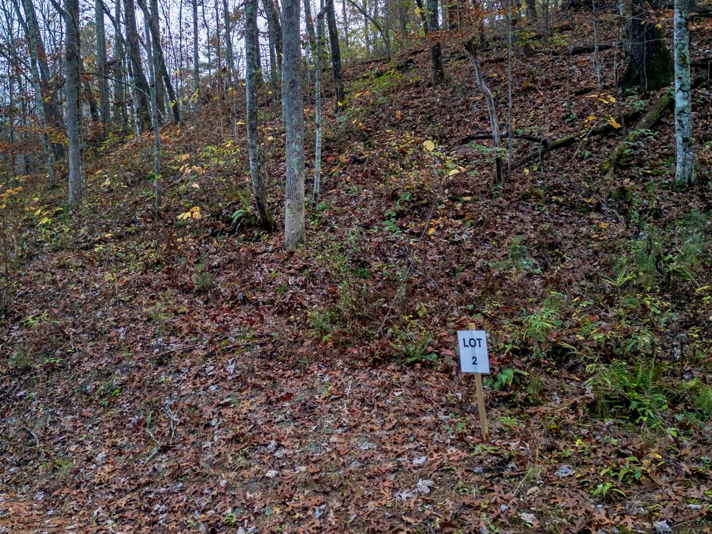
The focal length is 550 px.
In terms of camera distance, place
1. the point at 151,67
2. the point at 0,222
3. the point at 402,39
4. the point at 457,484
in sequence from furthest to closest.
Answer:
1. the point at 402,39
2. the point at 151,67
3. the point at 0,222
4. the point at 457,484

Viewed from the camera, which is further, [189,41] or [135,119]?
[189,41]

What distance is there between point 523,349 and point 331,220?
4470 millimetres

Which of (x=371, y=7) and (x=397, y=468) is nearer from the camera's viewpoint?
(x=397, y=468)

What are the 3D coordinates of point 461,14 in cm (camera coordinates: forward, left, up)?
(1050, -194, 479)

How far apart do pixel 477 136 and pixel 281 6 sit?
4770 mm

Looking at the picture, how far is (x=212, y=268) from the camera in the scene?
9548 millimetres

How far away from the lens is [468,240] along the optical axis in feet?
29.1

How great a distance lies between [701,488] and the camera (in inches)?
187

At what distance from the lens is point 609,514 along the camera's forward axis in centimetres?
458

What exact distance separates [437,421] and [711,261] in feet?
13.7

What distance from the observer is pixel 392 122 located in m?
13.1

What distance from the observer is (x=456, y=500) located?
16.0ft

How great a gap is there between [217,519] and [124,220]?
27.5ft

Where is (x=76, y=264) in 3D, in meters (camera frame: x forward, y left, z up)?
(10.45, 5.60, 0.05)

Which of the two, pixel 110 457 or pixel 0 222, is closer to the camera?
pixel 110 457

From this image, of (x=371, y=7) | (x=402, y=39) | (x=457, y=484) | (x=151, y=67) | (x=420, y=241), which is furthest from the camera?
(x=371, y=7)

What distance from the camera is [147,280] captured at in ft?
31.5

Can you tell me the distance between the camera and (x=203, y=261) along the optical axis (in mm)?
9663

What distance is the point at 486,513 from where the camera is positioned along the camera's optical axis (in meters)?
4.70

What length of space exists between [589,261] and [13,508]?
7629 millimetres

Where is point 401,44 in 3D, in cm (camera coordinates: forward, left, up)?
(1977, -155, 803)

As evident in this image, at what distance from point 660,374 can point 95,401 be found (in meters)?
6.71
